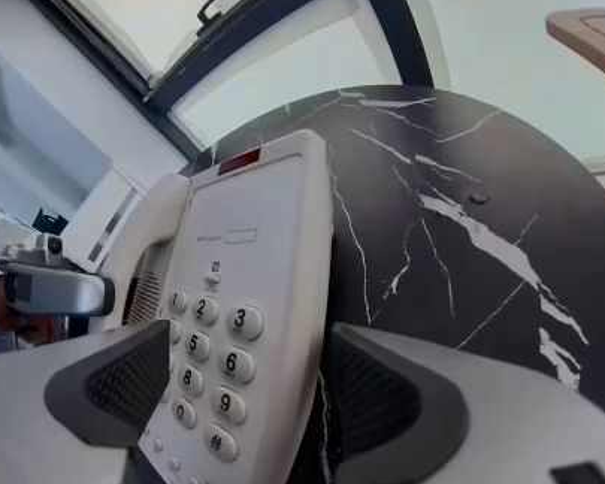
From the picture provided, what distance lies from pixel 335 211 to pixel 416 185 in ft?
0.197

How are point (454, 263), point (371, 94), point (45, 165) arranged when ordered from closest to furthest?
point (454, 263) → point (371, 94) → point (45, 165)

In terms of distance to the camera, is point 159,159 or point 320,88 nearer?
point 320,88

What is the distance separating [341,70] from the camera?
563 mm

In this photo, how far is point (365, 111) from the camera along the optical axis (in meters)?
0.229

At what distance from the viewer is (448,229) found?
0.126 metres

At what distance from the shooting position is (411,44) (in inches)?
15.50

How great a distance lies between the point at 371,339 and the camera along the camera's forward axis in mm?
77

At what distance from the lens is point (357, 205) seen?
0.550 feet

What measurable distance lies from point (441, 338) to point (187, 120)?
1059 millimetres

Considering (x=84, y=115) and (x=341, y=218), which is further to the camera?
(x=84, y=115)

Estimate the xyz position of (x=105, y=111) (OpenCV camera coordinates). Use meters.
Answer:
(-0.719, -0.492, 0.554)

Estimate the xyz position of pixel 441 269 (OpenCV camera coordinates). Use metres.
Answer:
(0.074, 0.015, 0.117)

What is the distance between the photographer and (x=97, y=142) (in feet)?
1.793

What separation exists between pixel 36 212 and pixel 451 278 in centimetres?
190.2

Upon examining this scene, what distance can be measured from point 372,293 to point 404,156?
0.112 meters

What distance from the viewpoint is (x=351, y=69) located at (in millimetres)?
555

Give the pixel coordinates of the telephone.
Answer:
(245,336)
